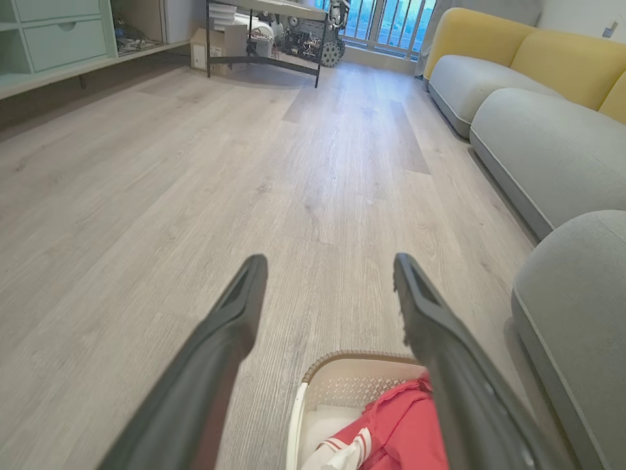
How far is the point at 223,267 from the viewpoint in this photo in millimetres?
776

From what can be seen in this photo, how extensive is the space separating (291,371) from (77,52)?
4.770 feet

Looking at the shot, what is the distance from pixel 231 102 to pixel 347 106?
28.67 inches

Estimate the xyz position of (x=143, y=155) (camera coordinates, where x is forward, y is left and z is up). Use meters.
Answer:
(1.142, 0.591, 0.278)

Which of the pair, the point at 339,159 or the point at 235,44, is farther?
the point at 235,44

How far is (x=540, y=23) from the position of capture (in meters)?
2.575

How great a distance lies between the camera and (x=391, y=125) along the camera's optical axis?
1.833 meters

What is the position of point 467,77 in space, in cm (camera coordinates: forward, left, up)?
(180.4, -92.4, 95.1)

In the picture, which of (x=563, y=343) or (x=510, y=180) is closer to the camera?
(x=563, y=343)

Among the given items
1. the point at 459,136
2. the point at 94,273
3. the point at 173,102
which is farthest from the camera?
the point at 459,136

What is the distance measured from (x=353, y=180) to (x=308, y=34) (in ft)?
8.133

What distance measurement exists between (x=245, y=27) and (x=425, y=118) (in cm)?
134.1

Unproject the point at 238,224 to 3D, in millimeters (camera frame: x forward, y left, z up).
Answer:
(912, 208, 31)

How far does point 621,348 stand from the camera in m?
0.409

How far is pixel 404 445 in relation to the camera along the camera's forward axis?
393mm

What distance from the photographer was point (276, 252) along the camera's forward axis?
32.93 inches

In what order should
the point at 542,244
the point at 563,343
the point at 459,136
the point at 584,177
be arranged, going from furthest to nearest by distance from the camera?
1. the point at 459,136
2. the point at 584,177
3. the point at 542,244
4. the point at 563,343

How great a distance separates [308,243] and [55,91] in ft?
4.908

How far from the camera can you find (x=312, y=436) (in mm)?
458

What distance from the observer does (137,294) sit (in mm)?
688

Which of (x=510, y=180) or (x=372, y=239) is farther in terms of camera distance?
(x=510, y=180)

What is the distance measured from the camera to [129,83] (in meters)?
1.705

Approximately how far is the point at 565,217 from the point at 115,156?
1.449 metres
